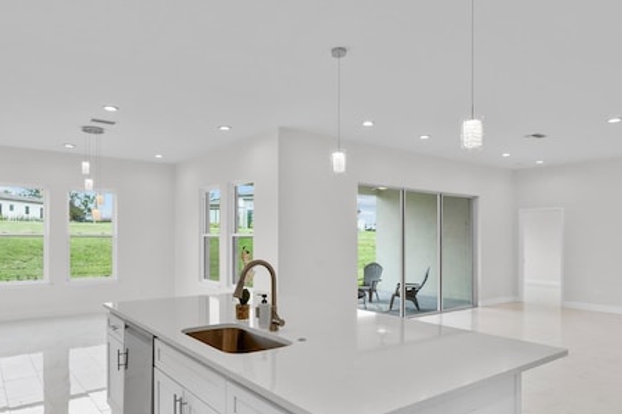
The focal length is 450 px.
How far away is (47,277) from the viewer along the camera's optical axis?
275 inches

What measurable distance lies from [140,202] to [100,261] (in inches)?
48.2

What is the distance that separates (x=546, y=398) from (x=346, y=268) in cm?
298

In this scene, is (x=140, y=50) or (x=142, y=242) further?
(x=142, y=242)

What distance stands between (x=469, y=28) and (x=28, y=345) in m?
5.61

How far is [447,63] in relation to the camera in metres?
3.58

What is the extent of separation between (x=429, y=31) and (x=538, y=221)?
698 centimetres

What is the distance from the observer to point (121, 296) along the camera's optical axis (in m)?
7.66

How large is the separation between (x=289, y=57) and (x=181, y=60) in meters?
0.83

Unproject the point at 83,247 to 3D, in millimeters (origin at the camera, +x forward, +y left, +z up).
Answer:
(7399, 3794, -689)

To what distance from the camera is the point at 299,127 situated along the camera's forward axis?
558cm

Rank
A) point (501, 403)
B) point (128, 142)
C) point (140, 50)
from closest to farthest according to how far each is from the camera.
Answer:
1. point (501, 403)
2. point (140, 50)
3. point (128, 142)

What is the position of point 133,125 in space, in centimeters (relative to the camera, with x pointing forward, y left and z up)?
(548, 215, 98)

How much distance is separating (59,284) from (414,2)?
6826 mm

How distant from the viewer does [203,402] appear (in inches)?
72.6

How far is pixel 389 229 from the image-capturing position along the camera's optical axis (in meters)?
7.17

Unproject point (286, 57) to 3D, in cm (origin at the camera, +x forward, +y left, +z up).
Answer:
(346, 19, 112)

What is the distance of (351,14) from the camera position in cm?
280

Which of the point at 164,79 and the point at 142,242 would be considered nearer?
the point at 164,79

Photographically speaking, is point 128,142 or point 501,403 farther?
point 128,142

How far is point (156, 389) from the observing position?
2299 mm

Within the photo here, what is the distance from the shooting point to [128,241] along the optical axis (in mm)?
7746

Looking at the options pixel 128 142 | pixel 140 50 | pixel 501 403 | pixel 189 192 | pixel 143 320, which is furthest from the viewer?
pixel 189 192
